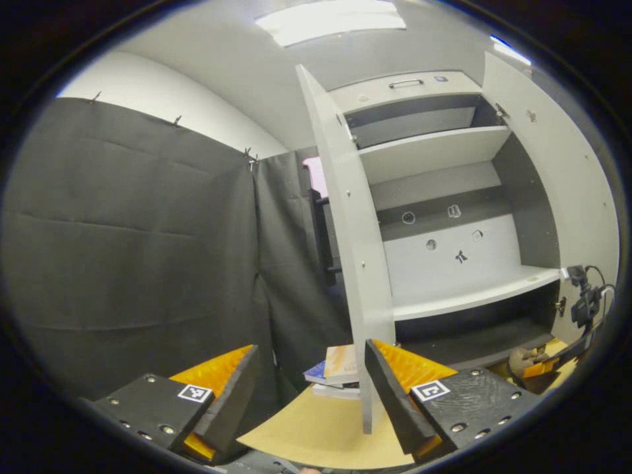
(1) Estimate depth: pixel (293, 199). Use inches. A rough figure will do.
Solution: 51 inches
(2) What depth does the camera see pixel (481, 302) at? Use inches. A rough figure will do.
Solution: 14 inches
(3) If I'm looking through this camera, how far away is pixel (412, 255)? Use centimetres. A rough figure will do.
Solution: 69 centimetres
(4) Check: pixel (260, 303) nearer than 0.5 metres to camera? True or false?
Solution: false
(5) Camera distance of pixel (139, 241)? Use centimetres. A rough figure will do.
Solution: 65 centimetres
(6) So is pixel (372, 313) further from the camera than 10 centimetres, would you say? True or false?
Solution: true
